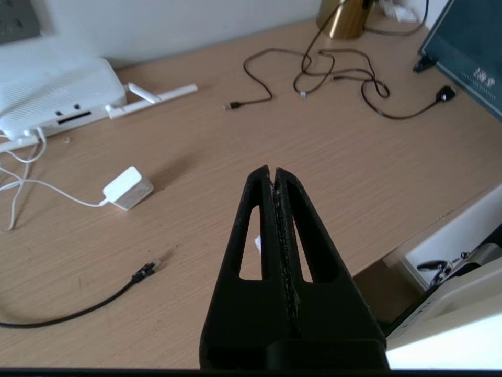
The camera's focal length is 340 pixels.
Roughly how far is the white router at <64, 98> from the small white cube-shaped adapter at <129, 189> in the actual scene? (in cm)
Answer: About 22.5 cm.
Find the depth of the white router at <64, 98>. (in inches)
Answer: Maybe 21.9 in.
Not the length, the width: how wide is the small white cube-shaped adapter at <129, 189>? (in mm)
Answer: Just about 55 mm.
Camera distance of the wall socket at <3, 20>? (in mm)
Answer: It's roughly 490 mm from the lens.
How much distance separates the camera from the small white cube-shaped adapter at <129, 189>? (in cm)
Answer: The depth is 46.5 cm.
